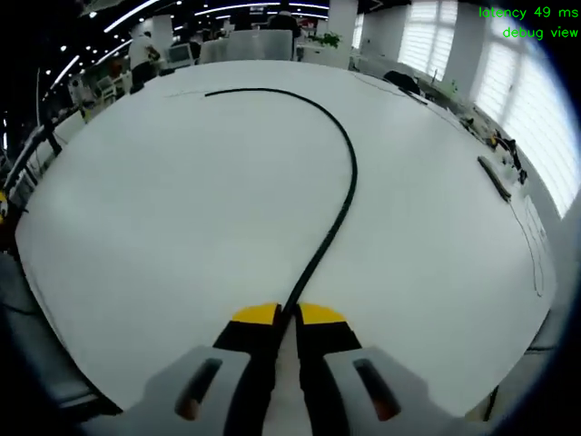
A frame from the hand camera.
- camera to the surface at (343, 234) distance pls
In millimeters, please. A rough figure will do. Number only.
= 165
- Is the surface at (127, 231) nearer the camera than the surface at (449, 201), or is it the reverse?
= surface at (127, 231)
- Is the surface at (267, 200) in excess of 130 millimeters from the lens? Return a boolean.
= True
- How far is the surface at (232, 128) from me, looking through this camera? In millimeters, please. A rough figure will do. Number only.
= 259
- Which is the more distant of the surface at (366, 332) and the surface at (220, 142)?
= surface at (220, 142)
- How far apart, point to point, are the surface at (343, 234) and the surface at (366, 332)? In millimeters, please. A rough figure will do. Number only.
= 85
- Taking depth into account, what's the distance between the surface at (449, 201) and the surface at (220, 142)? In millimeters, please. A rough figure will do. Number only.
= 340
